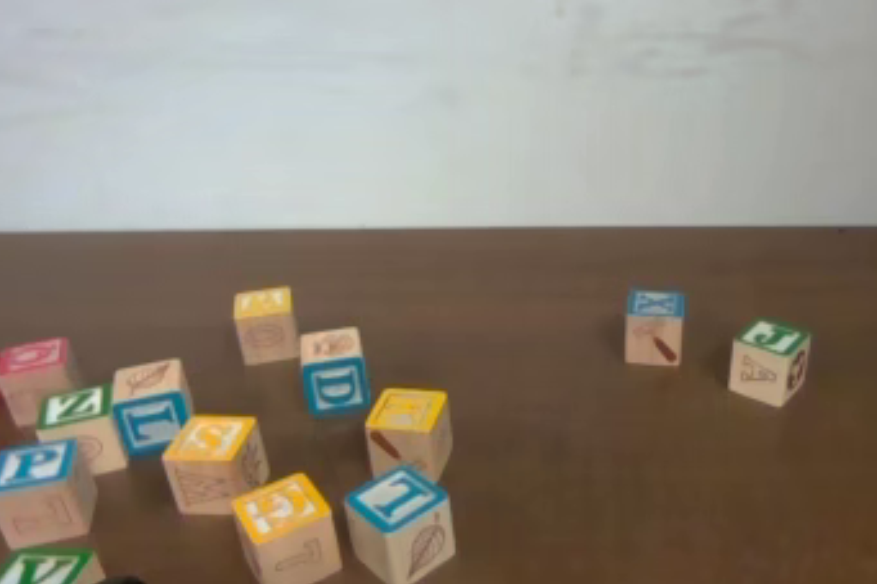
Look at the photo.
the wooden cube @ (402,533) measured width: 1.7 inches.
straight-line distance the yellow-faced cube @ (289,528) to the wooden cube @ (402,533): 1.7 inches.
